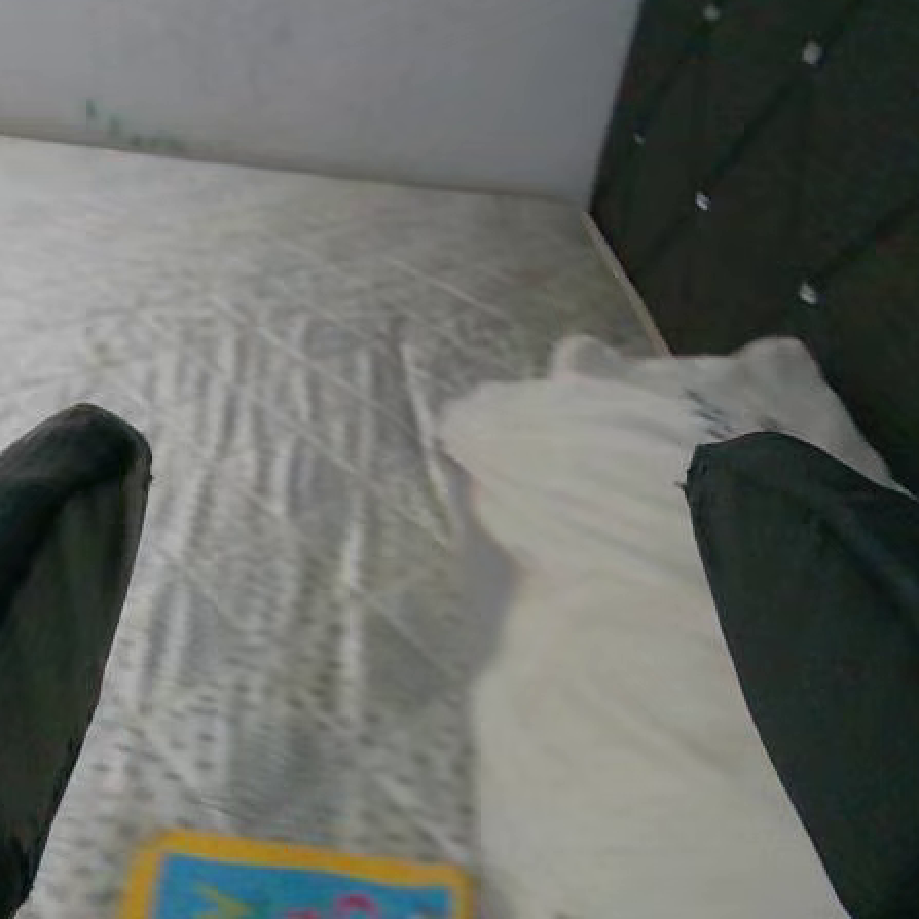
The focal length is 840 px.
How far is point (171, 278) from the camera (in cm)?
104.7
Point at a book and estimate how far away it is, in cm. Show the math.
Location: (299, 889)
Endpoints: (128, 874), (467, 874)
Size in pixels = 467 - 128 = 339 px
Actual size ≈ 19.3 cm
Distance from the camera = focal length × actual size / size in pixels = 840 × 19.3 / 339 = 47.8 cm
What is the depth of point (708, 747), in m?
0.397
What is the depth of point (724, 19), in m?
0.955
